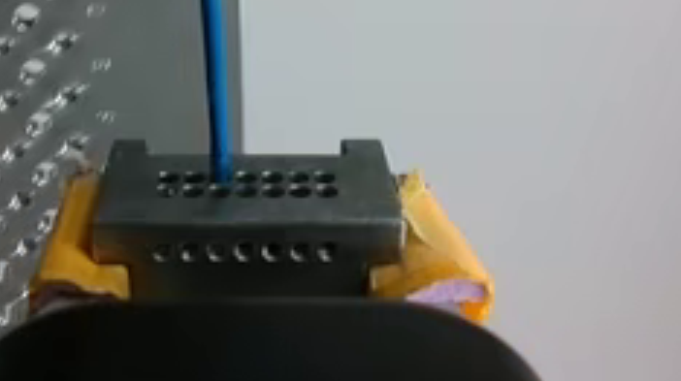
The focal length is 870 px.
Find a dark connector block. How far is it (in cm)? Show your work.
Position in the image: (283, 234)
Endpoints: (94, 221), (399, 218)
Size in pixels = sqrt((399 - 94)^2 + (221 - 218)^2) = 305 px
Physical size ≈ 4.0 cm
Distance from the camera = focal length * physical size / size in pixels = 870 * 4.0 / 305 = 11.4 cm
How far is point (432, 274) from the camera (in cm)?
11.3
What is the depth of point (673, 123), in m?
0.973
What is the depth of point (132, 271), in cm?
11.8
